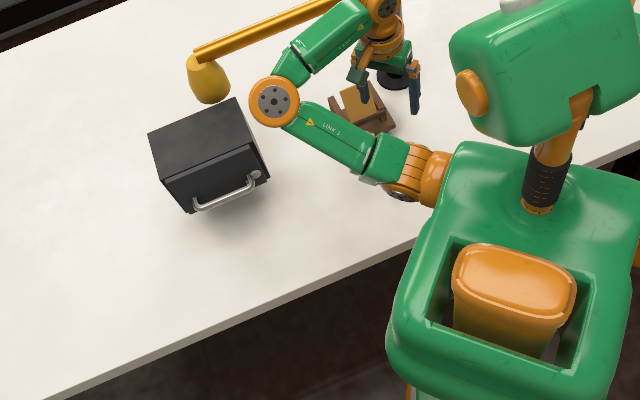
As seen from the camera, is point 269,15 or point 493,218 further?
point 269,15

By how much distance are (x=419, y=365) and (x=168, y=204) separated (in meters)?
0.805

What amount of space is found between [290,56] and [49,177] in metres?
0.948

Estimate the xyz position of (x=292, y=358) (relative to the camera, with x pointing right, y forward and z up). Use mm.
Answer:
(-92, 1932, -528)

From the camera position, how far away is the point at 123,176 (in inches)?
56.31

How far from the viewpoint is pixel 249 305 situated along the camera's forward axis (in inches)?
47.31

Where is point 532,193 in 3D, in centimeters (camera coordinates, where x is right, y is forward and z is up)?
(25.4, 69.2, 0.8)

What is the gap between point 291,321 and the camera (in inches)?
78.59

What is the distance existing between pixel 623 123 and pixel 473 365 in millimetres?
832

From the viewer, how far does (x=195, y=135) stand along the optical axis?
1178 millimetres

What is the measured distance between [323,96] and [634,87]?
37.55 inches

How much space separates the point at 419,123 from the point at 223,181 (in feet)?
1.574

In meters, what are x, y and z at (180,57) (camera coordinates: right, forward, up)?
(-0.385, 1.601, 0.394)

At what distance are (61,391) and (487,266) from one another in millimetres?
949

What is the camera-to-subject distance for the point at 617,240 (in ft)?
2.255

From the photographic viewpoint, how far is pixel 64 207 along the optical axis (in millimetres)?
1416

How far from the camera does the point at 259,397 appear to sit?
188.9 cm

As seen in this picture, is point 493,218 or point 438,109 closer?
point 493,218

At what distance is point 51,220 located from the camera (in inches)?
55.26

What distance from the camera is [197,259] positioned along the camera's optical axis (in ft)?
4.191

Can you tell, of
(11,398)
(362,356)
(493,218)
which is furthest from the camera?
(362,356)

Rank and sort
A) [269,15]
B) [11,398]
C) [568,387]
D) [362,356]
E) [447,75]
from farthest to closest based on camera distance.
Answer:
[362,356], [269,15], [447,75], [11,398], [568,387]

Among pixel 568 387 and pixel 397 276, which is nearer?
pixel 568 387
